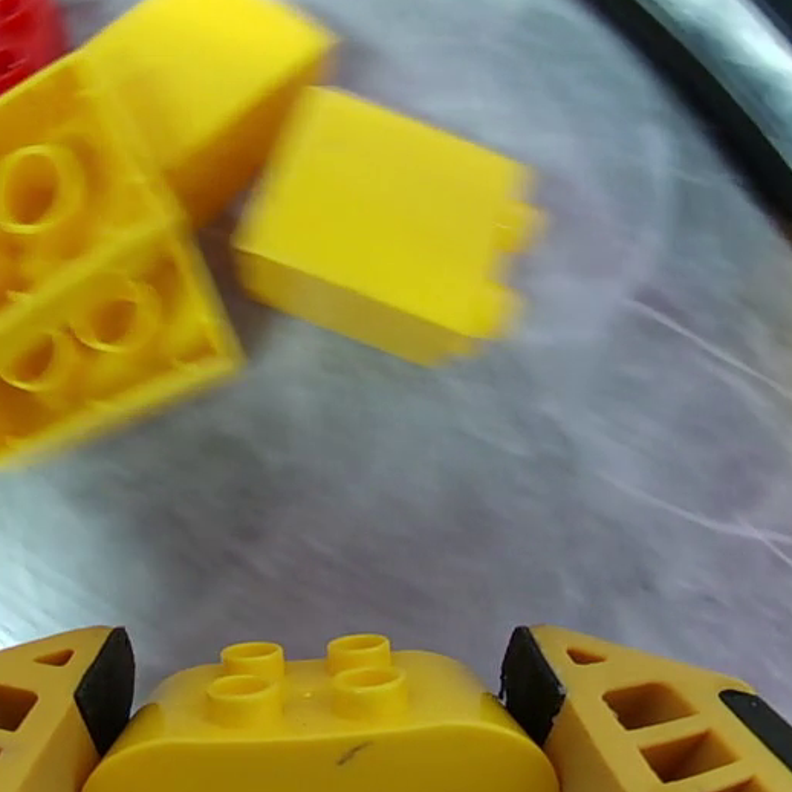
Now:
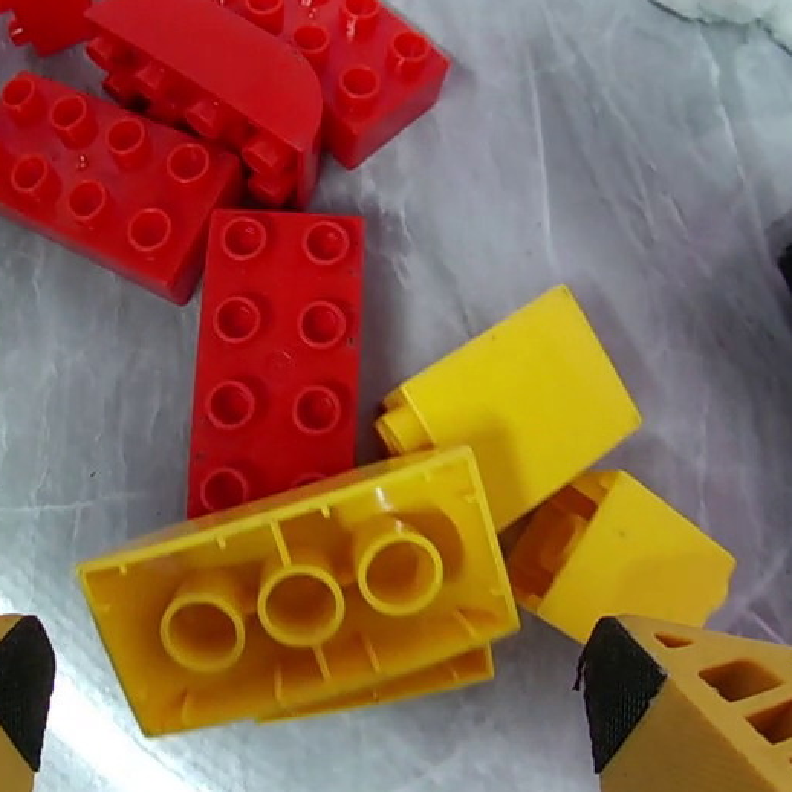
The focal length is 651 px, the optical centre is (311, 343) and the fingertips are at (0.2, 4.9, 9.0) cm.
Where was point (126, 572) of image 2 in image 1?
out of view
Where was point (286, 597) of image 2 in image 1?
out of view
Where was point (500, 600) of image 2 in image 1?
[136, 188]
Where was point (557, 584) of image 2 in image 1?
[268, 214]
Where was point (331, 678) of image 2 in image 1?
out of view
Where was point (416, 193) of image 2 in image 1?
out of view
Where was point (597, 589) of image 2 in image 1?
[321, 211]
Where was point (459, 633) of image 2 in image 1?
[109, 240]
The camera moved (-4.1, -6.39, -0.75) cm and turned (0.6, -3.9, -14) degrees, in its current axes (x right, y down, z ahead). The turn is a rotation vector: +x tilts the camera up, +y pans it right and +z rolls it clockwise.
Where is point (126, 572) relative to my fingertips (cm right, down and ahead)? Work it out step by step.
Match in image 1: out of view, so can't triangulate
Estimated depth ≈ 9.2 cm
Right of the camera ≈ -2.8 cm
Down from the camera ≈ 3.5 cm
Offset = (right, down, depth) - fingertips = (-2.8, 3.5, 9.2) - (0.2, 4.9, 9.0) = (-3.0, -1.4, 0.2) cm
Would closing now pinch that exact spot? maybe
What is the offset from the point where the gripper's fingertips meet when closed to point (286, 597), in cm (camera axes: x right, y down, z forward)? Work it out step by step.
Match in image 1: out of view, so can't triangulate
Estimated depth ≈ 9.5 cm
Right of the camera ≈ -0.4 cm
Down from the camera ≈ 3.9 cm
Offset = (right, down, depth) - fingertips = (-0.4, 3.9, 9.5) - (0.2, 4.9, 9.0) = (-0.6, -1.0, 0.5) cm
Would closing now pinch that exact spot? maybe
